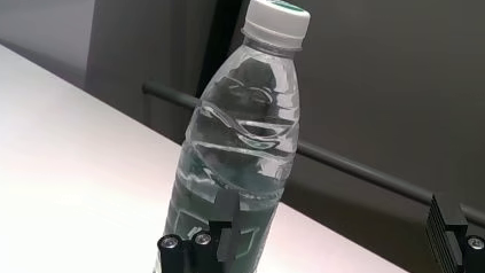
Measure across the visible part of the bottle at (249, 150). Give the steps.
True size: about 5.6 cm
Endpoints: (186, 129), (291, 164)
Size in pixels = sqrt((291 - 186)^2 + (164 - 129)^2) = 111 px
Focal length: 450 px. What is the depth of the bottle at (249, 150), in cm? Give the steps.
Distance = focal length * true size / size in pixels = 450 * 5.6 / 111 = 22.7 cm
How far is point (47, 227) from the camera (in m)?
0.349
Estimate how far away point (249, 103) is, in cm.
21.3
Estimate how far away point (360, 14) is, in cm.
81.8
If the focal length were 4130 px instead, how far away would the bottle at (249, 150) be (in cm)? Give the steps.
Distance = focal length * true size / size in pixels = 4130 * 5.6 / 111 = 208.4 cm
